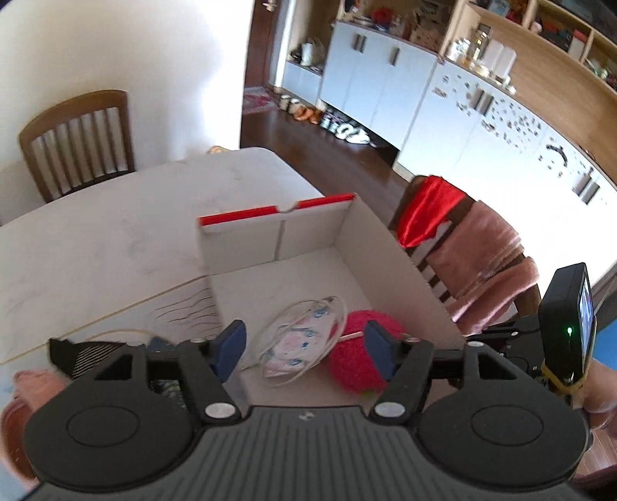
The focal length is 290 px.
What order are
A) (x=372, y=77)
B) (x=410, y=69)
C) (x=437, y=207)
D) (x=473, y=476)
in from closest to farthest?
(x=473, y=476), (x=437, y=207), (x=410, y=69), (x=372, y=77)

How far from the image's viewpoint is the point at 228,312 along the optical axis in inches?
13.88

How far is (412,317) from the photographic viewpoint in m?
0.322

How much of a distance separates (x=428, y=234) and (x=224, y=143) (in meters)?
1.108

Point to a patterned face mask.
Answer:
[287, 348]

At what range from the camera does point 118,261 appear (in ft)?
1.200

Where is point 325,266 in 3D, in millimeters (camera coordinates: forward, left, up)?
(425, -29, -12)

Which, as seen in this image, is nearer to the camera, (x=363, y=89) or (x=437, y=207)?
(x=437, y=207)

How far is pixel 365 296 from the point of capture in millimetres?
401

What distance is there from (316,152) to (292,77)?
3.851ft

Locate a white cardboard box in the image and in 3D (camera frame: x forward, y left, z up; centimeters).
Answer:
(385, 262), at (35.3, -10.0, -0.6)

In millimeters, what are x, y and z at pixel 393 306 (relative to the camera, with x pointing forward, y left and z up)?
(351, -111, -61)

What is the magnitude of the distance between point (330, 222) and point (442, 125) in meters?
1.748

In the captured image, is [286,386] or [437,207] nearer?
[286,386]

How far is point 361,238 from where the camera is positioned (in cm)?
38.8

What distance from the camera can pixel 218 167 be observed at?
0.541m

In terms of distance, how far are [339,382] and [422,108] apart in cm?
200.7

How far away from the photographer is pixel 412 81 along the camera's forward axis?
167.1 cm

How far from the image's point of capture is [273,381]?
0.308 metres
